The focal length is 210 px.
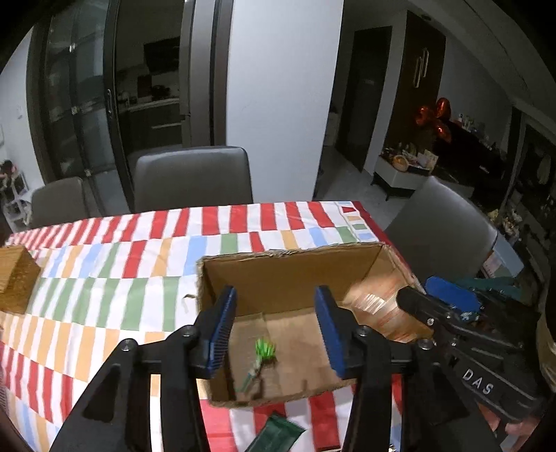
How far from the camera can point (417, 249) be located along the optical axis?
0.648m

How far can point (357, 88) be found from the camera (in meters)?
2.363

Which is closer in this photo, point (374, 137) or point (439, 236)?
point (439, 236)

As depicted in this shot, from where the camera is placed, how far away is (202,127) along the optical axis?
1.173 metres

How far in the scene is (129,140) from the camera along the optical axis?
2464 mm

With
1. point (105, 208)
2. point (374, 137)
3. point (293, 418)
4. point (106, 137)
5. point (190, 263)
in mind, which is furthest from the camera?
point (374, 137)

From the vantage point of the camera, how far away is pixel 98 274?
0.333m

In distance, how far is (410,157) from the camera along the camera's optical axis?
1880mm

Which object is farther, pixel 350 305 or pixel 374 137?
pixel 374 137

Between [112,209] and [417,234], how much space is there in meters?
2.030

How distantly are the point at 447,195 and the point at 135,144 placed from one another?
3.620 m

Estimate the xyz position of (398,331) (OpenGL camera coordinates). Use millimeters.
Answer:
(145, -112, -205)

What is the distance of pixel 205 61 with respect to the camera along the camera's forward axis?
861mm

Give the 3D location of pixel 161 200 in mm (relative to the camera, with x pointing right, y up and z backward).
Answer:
(-345, 110, -574)

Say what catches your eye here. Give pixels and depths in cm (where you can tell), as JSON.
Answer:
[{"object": "open cardboard box", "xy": [295, 256], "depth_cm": 23.1}, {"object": "small brown box", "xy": [16, 275]}, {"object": "packet", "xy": [375, 306], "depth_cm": 25.6}, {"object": "dark green sachet", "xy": [278, 435]}, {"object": "green lollipop", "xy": [265, 350], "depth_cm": 25.7}]

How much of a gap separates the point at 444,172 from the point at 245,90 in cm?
264.5

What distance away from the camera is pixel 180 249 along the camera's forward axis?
1.352ft

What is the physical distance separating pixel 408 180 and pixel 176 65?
3483 millimetres
